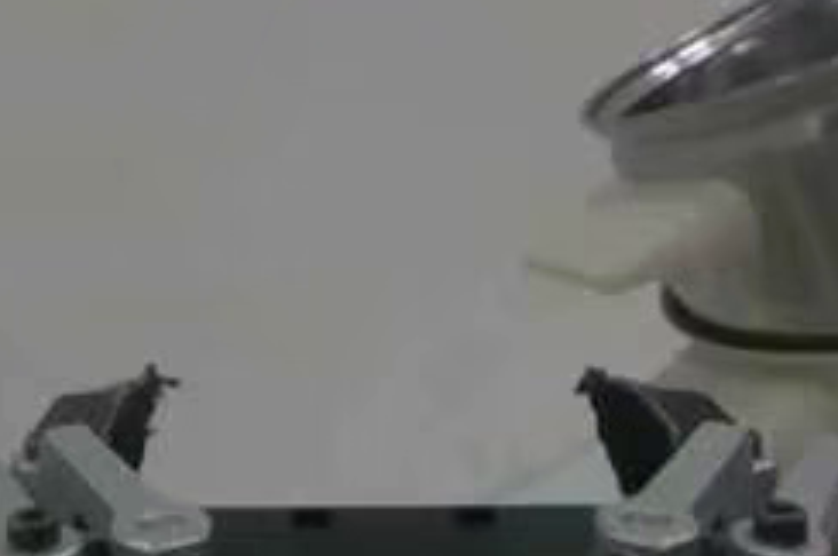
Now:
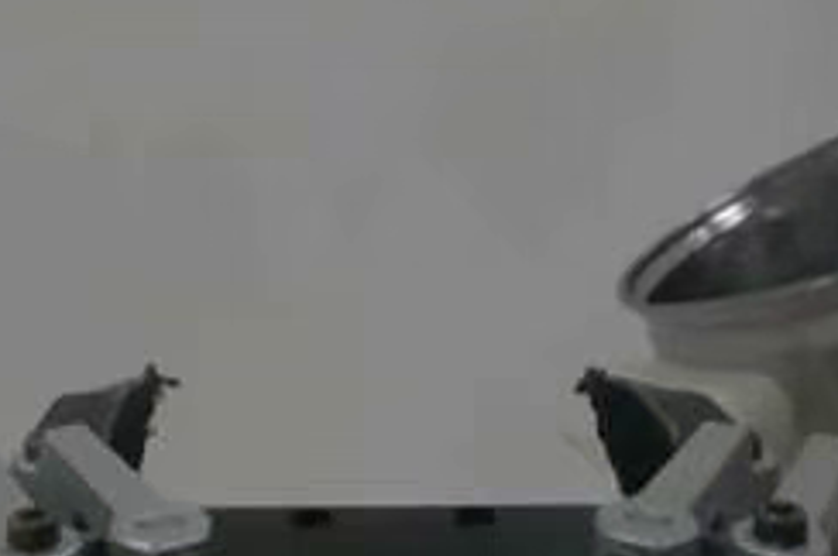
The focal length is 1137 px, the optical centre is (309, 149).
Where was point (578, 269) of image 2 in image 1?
[549, 122]
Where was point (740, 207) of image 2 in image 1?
[707, 42]
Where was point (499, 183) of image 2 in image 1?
[471, 36]
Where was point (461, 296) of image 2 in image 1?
[432, 149]
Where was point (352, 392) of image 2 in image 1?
[321, 245]
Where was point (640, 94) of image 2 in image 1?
out of view
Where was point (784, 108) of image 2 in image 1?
out of view
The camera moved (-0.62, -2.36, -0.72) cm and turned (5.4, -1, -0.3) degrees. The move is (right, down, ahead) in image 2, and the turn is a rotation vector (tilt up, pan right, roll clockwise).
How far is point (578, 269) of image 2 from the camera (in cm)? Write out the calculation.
In image 1: (549, 122)
Lens distortion: small
Corrected for the turn = (549, 122) rotated by (-5.4, 1, 0.3) degrees = (570, 231)
Disparity in y = 231 - 269 = -38 px
Pixels from centre = 231 - 149 = 82 px
Depth = (focal length × move down - pixels from centre × move ahead) / disparity = (1137 × (-2.36) - 82 × (-0.72)) / (-38) = (-2683.32 - (-59.04)) / (-38) = -2624.28 / (-38) = 69.1 cm
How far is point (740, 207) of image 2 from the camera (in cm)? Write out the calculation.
In image 1: (707, 42)
Lens distortion: small
Corrected for the turn = (707, 42) rotated by (-5.4, 1, 0.3) degrees = (728, 151)
Disparity in y = 151 - 207 = -56 px
Pixels from centre = 151 - 149 = 2 px
Depth = (focal length × move down - pixels from centre × move ahead) / disparity = (1137 × (-2.36) - 2 × (-0.72)) / (-56) = (-2683.32 - (-1.44)) / (-56) = -2681.88 / (-56) = 47.9 cm
